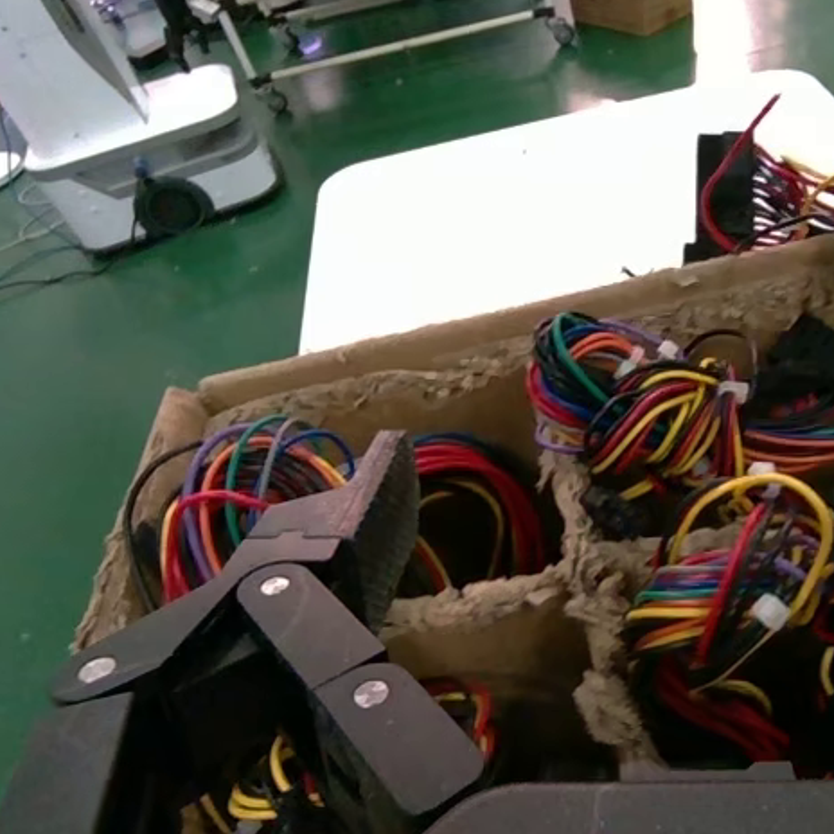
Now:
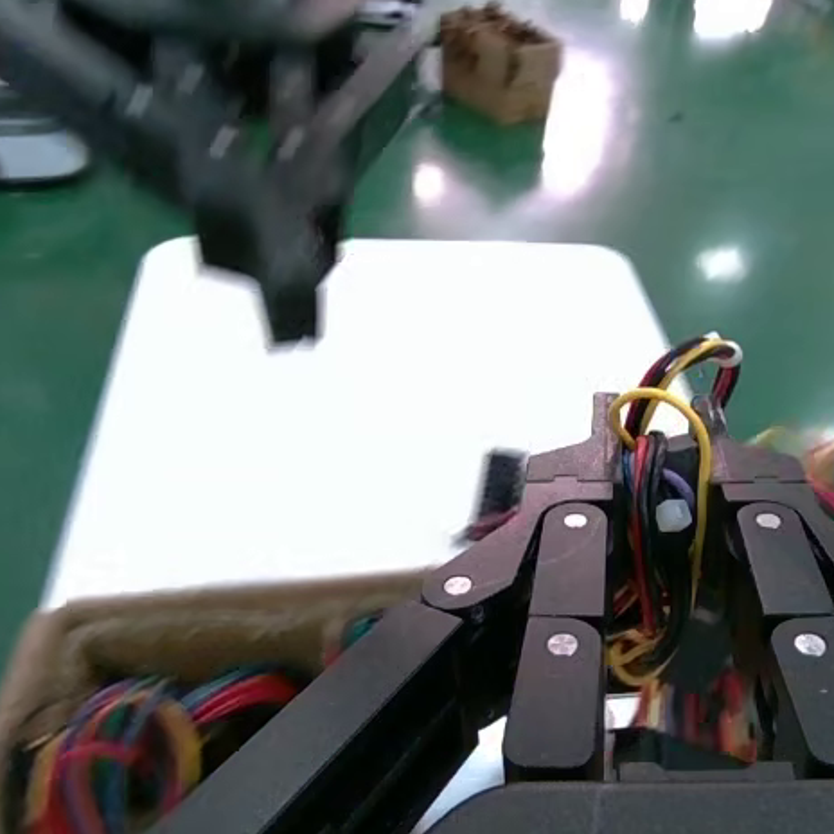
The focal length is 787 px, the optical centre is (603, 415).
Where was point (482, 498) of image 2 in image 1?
[694, 204]
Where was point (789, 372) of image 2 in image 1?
out of view
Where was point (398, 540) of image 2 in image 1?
hidden
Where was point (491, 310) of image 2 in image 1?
[668, 154]
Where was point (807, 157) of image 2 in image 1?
out of view
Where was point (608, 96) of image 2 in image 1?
out of view
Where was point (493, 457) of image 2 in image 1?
[698, 149]
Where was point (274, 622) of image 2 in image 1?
[449, 375]
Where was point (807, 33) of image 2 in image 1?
out of view
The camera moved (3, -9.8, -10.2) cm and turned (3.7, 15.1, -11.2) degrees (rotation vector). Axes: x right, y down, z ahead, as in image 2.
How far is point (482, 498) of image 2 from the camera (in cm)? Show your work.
In image 1: (694, 204)
Lens distortion: small
Corrected for the turn = (694, 204) rotated by (-3.7, -15.1, 11.2) degrees = (521, 259)
Shift in y = 259 − 498 = -239 px
Pixels from centre = 259 − 415 = -156 px
Depth = (focal length × move down − pixels from centre × move ahead) ÷ shift = (787 × (-9.8) − (-156) × (-10.2)) ÷ (-239) = (-7712.6 − 1591.2) ÷ (-239) = -9303.8 ÷ (-239) = 38.9 cm
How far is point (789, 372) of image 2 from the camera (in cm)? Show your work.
In image 1: out of view, so can't triangulate
Depth by eye ≈ 214.5 cm
